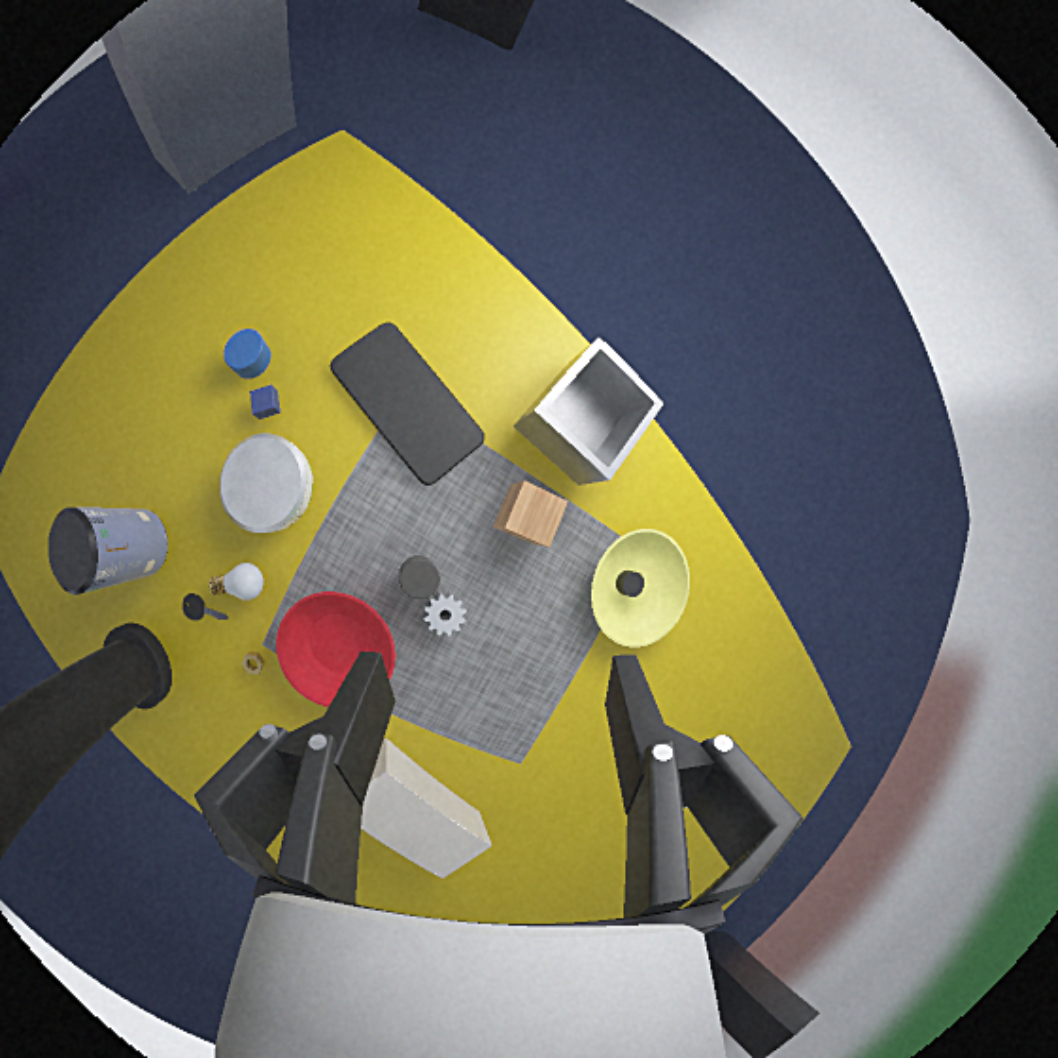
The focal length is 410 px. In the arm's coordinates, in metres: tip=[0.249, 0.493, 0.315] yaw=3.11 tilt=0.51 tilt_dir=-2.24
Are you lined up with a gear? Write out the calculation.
Gear: pixel (446, 618)
Where the gripper would land: (431, 577)
Gap right in the image ≈ 0.014 m
Gap up in the image ≈ -0.043 m
Image right, in the arm's axes = (cos(yaw), sin(yaw)) = (cos(3.11), sin(3.11)) = (-1.000, 0.032)
Image up, in the arm's axes = (-sin(yaw), cos(yaw)) = (-0.032, -1.000)
Move = gap right × image right + gap up × image up = 0.014 × (-1.000, 0.032) + (-0.043) × (-0.032, -1.000) = (-0.013, 0.043) m
Target = tip + move = (0.249, 0.493) + (-0.013, 0.043) = (0.236, 0.536) m
Distance to move = √((-0.013)² + 0.043²) = 0.045 m
Lined up (within 0.02 m)? 0.045 ≥ 0.02, so no
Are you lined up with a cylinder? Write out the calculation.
Cylinder: pixel (418, 577)
Where the gripper would land: (431, 577)
Gap right in the image ≈ -0.011 m
Gap up in the image ≈ 0.001 m
Image right, in the arm's axes = (cos(yaw), sin(yaw)) = (cos(3.11), sin(3.11)) = (-1.000, 0.032)
Image up, in the arm's axes = (-sin(yaw), cos(yaw)) = (-0.032, -1.000)
Move = gap right × image right + gap up × image up = -0.011 × (-1.000, 0.032) + 0.001 × (-0.032, -1.000) = (0.011, -0.001) m
Target = tip + move = (0.249, 0.493) + (0.011, -0.001) = (0.260, 0.492) m
Distance to move = √(0.011² + (-0.001)²) = 0.011 m
Lined up (within 0.02 m)? 0.011 < 0.02, so yes
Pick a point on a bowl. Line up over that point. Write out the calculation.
Bowl: pixel (329, 643)
Where the gripper would land: (431, 577)
Gap right in the image ≈ -0.098 m
Gap up in the image ≈ -0.064 m
Image right, in the arm's axes = (cos(yaw), sin(yaw)) = (cos(3.11), sin(3.11)) = (-1.000, 0.032)
Image up, in the arm's axes = (-sin(yaw), cos(yaw)) = (-0.032, -1.000)
Move = gap right × image right + gap up × image up = -0.098 × (-1.000, 0.032) + (-0.064) × (-0.032, -1.000) = (0.100, 0.061) m
Target = tip + move = (0.249, 0.493) + (0.100, 0.061) = (0.349, 0.554) m
Distance to move = √(0.100² + 0.061²) = 0.117 m
Already lined up (within 0.02 m)? 0.117 ≥ 0.02, so no
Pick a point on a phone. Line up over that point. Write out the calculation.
Phone: pixel (407, 403)
Where the gripper would land: (431, 577)
Gap right in the image ≈ -0.022 m
Gap up in the image ≈ 0.156 m
Image right, in the arm's axes = (cos(yaw), sin(yaw)) = (cos(3.11), sin(3.11)) = (-1.000, 0.032)
Image up, in the arm's axes = (-sin(yaw), cos(yaw)) = (-0.032, -1.000)
Move = gap right × image right + gap up × image up = -0.022 × (-1.000, 0.032) + 0.156 × (-0.032, -1.000) = (0.017, -0.157) m
Target = tip + move = (0.249, 0.493) + (0.017, -0.157) = (0.266, 0.336) m
Distance to move = √(0.017² + (-0.157)²) = 0.158 m
Already lined up (within 0.02 m)? 0.158 ≥ 0.02, so no
